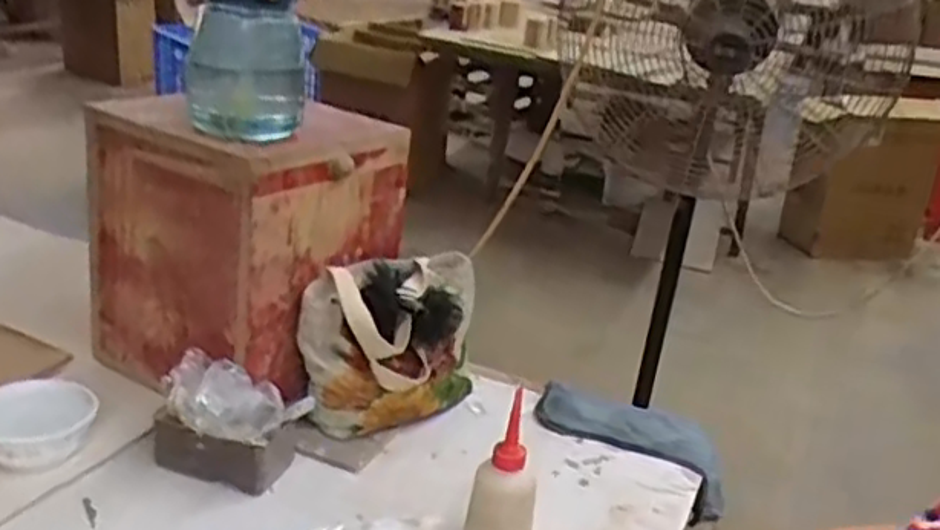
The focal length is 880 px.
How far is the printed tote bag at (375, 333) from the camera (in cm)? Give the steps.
Edges: (385, 259), (385, 429)
Physical size ~ 19.2 cm
Size in pixels = 429 - 259 = 170 px
Depth = focal length * physical size / size in pixels = 880 * 19.2 / 170 = 99.4 cm
